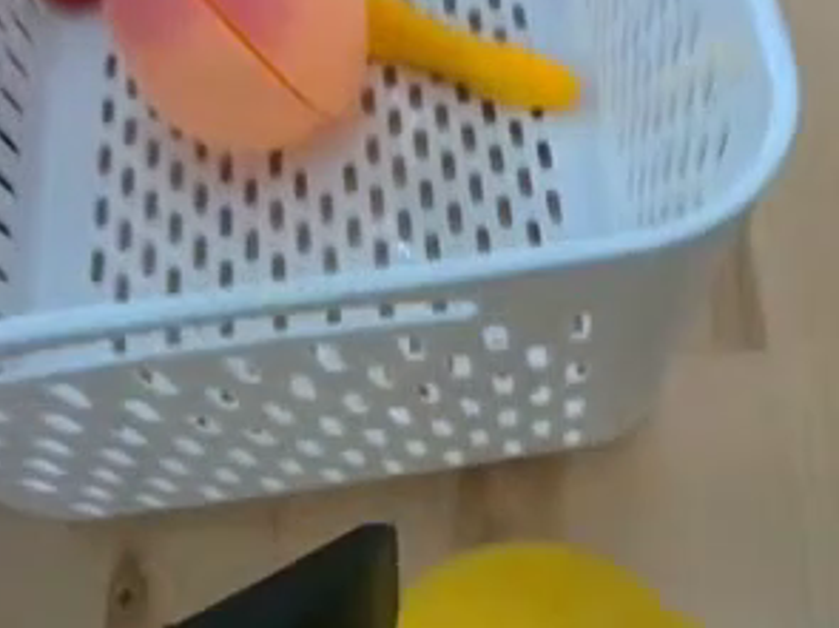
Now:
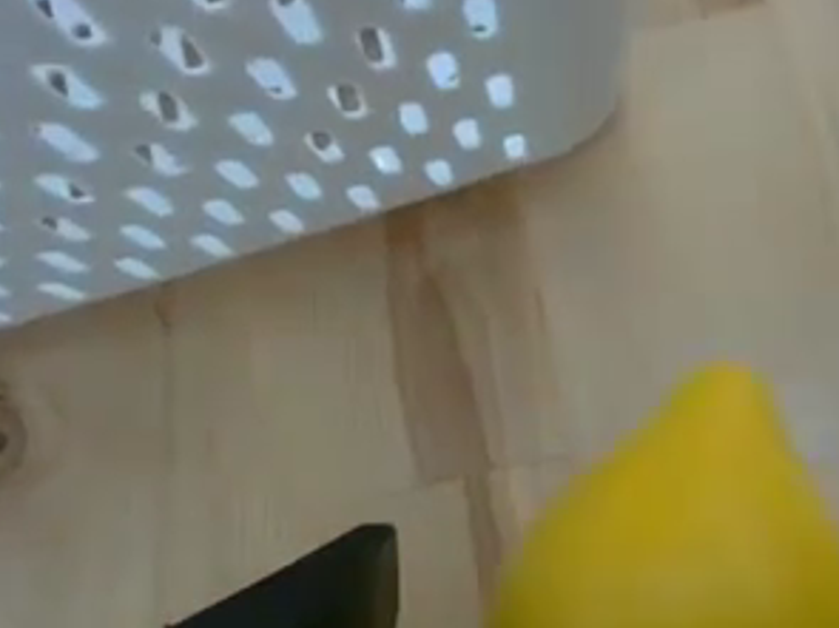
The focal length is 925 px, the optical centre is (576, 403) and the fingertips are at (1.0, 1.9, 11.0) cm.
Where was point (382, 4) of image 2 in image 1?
[516, 363]
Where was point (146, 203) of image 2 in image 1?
[306, 447]
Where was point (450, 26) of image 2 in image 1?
[554, 375]
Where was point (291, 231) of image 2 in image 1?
[393, 472]
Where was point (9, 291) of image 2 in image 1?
[177, 489]
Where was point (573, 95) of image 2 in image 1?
[619, 407]
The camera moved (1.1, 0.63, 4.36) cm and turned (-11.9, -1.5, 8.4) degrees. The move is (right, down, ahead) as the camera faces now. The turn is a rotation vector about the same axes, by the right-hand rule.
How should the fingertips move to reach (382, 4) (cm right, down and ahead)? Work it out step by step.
Match in image 1: (516, 363)
Lens distortion: small
Without the rotation = (516, 363) rotated by (11.9, 1.5, -8.4) degrees = (519, 175)
Parallax in y = 175 - 4 = 171 px
Pixels from centre = 175 - 403 = -228 px
Depth = (focal length * move down - pixels from centre * move ahead) / parallax = (925 * 0.63 - (-228) * 4.36) / 171 = (582.75 - (-994.08)) / 171 = 1576.83 / 171 = 9.2 cm
Right of the camera = (x - centre x) * depth / focal length = (382 - 576) * 9.2 / 925 = -1.9 cm
Down from the camera = (y - centre y) * depth / focal length = (4 - 403) * 9.2 / 925 = -4.0 cm
Offset = (right, down, depth) - fingertips = (-1.9, -4.0, 9.2) - (1.0, 1.9, 11.0) = (-2.9, -5.9, -1.8) cm
Between the fingers? no
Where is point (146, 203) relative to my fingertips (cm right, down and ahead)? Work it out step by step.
Match in image 1: (306, 447)
Lens distortion: small
Without the rotation = (306, 447) rotated by (11.9, 1.5, -8.4) degrees = (325, 292)
Parallax in x = 325 - 146 = 179 px
Pixels from centre = 325 - 576 = -251 px
Depth = (focal length * move right - pixels from centre * move ahead) / parallax = (925 * 1.1 - (-251) * 4.36) / 179 = (1017.5 - (-1094.36)) / 179 = 2111.86 / 179 = 11.8 cm
Right of the camera = (x - centre x) * depth / focal length = (146 - 576) * 11.8 / 925 = -5.5 cm
Down from the camera = (y - centre y) * depth / focal length = (203 - 403) * 11.8 / 925 = -2.6 cm
Offset = (right, down, depth) - fingertips = (-5.5, -2.6, 11.8) - (1.0, 1.9, 11.0) = (-6.5, -4.5, 0.8) cm
Between the fingers? no
